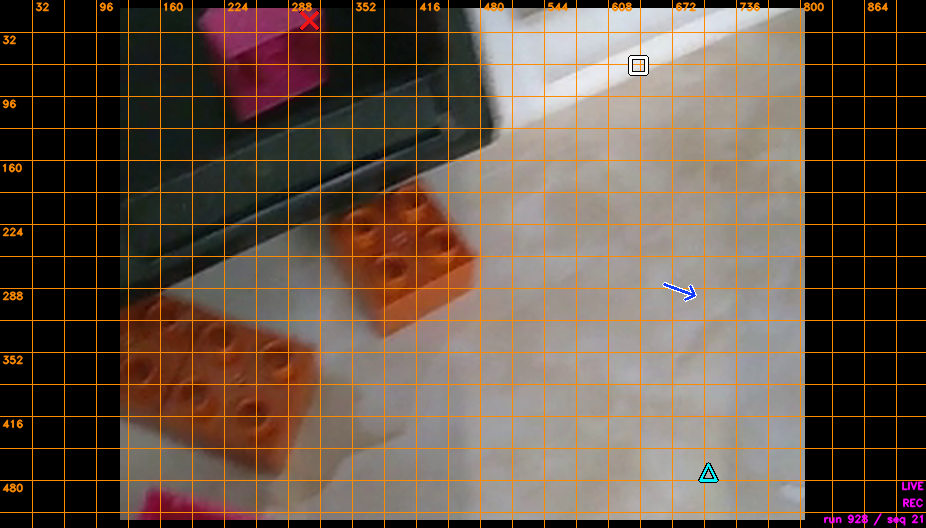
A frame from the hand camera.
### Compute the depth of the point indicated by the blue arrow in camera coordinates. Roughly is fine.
28 cm

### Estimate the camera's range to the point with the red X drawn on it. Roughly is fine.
27 cm

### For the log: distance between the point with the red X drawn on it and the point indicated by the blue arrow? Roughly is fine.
14 cm

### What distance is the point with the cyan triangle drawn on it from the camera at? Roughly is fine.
25 cm

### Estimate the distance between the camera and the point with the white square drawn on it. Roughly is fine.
28 cm

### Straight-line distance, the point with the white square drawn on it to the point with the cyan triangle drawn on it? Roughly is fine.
12 cm

